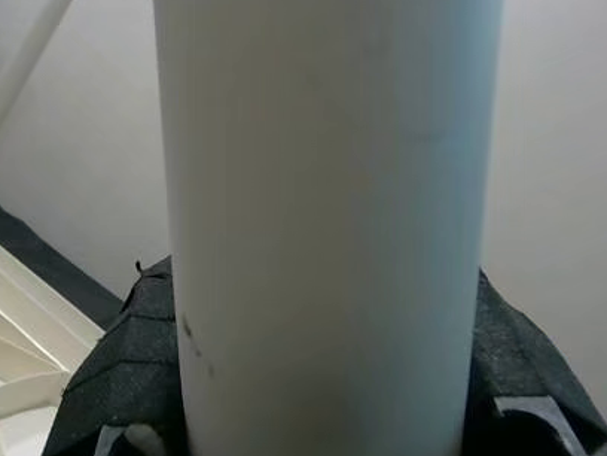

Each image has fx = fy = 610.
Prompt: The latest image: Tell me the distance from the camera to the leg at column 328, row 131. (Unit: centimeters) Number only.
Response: 5.3

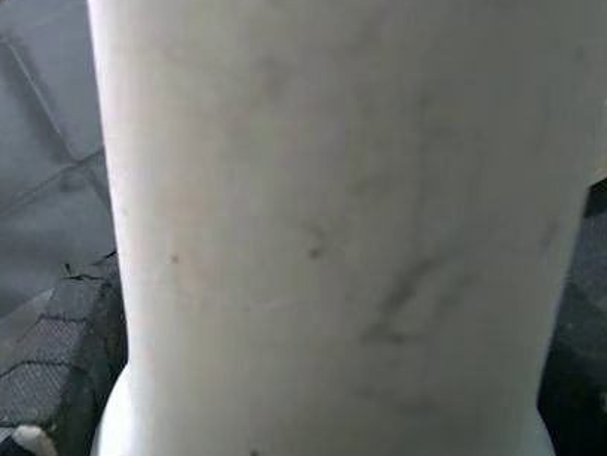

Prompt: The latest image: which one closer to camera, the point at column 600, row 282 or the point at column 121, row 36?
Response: point at column 121, row 36

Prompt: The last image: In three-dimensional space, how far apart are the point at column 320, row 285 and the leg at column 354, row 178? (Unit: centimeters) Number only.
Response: 1.0

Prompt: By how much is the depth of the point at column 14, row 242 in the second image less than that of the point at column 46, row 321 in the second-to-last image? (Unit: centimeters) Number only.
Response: 37.5

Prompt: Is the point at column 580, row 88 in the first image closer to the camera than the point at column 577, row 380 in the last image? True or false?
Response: false

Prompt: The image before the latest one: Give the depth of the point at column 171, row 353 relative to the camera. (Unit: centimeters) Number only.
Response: 6.7

